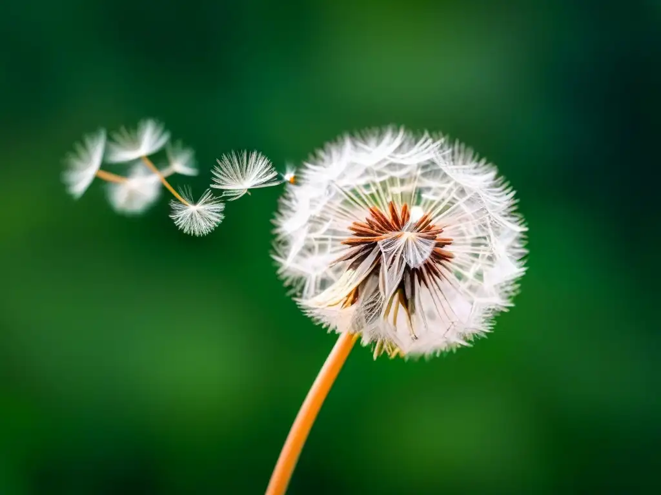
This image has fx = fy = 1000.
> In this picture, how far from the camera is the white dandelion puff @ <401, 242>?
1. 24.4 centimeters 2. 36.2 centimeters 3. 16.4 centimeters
3
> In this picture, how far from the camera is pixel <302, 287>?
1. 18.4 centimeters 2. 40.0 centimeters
1
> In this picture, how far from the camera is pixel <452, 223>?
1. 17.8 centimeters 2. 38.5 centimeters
1
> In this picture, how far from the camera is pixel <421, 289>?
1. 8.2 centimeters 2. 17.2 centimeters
2
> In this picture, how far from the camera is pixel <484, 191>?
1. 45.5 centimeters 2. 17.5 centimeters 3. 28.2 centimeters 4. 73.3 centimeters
2
